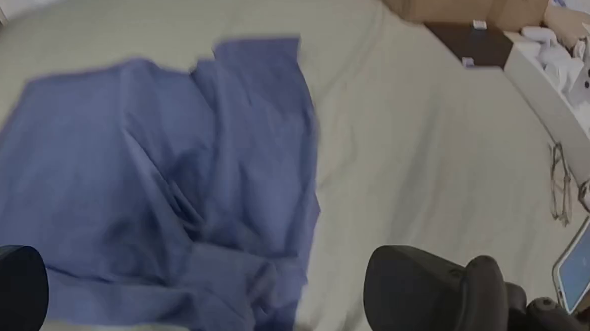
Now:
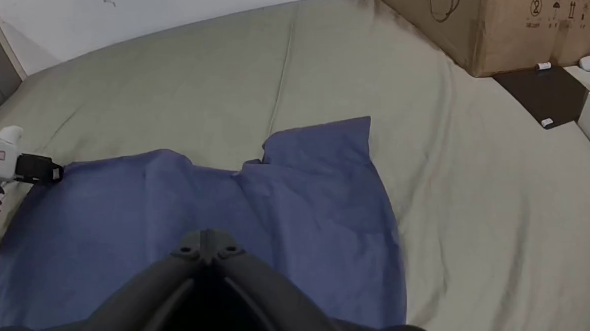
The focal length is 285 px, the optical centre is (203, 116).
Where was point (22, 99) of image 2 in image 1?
[2, 38]
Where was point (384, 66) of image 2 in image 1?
[324, 6]
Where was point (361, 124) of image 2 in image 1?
[293, 41]
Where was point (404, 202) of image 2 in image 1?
[321, 95]
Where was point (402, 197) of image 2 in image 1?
[320, 91]
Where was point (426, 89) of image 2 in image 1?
[357, 24]
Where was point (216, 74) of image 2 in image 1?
[181, 7]
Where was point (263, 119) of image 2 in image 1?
[215, 38]
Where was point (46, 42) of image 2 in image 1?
out of view
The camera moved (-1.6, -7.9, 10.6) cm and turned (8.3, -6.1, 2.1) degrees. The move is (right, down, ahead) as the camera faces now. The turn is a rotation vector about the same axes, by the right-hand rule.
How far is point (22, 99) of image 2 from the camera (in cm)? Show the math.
In image 1: (2, 38)
Lens distortion: too large to triangulate
Depth by eye ~ 92.7 cm
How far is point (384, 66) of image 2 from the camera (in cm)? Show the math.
In image 1: (324, 6)
Lens distortion: too large to triangulate
Depth by eye ~ 46.6 cm
